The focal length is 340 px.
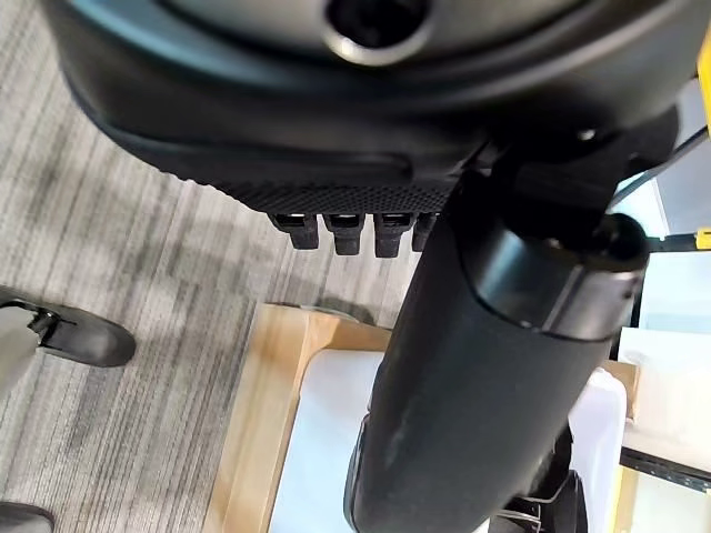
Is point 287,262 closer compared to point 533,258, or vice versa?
point 533,258

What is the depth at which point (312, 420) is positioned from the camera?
1.428 feet

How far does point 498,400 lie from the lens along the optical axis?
0.207 feet

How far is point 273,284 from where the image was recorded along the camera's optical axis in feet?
2.07

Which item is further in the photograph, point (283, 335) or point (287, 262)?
point (287, 262)

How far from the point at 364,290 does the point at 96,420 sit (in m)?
0.51

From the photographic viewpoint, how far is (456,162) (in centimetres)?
5.7

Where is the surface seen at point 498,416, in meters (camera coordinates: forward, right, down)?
(0.065, 0.024, 0.026)

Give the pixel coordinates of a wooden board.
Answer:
[262,422]

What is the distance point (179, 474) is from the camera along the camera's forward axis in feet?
1.78

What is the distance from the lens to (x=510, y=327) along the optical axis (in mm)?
56

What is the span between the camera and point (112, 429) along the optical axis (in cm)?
48.8

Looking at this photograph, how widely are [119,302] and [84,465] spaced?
0.761 feet

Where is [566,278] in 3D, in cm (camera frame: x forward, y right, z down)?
(5.2, 3.0, 0.0)

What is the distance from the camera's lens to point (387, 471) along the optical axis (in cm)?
8.2

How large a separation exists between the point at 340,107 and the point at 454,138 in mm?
18

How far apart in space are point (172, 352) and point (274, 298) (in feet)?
0.60

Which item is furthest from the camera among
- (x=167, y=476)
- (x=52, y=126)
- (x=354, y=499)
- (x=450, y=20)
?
(x=167, y=476)
